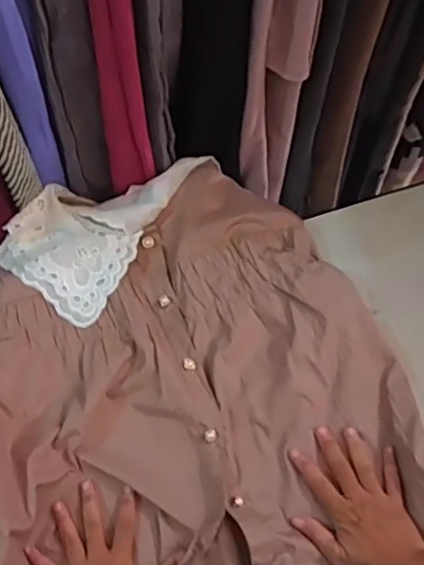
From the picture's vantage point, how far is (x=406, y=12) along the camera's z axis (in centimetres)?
56.7

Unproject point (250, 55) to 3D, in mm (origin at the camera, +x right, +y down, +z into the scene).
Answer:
(33, -199, 574)

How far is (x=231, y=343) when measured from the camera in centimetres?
60.2

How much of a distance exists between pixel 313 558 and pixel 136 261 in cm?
36.4

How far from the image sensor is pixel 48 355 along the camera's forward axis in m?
0.582

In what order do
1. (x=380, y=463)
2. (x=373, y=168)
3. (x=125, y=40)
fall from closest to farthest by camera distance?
(x=125, y=40), (x=380, y=463), (x=373, y=168)

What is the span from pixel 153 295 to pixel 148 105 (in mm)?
187

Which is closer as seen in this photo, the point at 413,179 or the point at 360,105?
the point at 360,105

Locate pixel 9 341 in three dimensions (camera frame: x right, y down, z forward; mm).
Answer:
(-207, 62, 569)

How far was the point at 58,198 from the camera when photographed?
670mm

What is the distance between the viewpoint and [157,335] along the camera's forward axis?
23.51 inches

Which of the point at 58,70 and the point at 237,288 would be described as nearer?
the point at 58,70

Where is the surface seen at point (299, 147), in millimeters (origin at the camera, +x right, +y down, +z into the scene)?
(97, -145, 693)

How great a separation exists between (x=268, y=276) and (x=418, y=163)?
338mm

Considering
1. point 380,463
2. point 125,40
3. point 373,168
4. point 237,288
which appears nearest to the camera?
point 125,40

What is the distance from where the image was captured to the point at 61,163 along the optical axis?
0.631 meters

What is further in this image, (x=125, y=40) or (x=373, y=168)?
(x=373, y=168)

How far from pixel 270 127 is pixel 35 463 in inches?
16.73

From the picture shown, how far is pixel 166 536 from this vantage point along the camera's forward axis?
524mm

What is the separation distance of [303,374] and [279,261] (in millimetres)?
124

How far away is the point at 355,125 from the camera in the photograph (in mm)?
681

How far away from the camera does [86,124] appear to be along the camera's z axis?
595 mm

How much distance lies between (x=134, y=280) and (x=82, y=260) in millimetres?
61
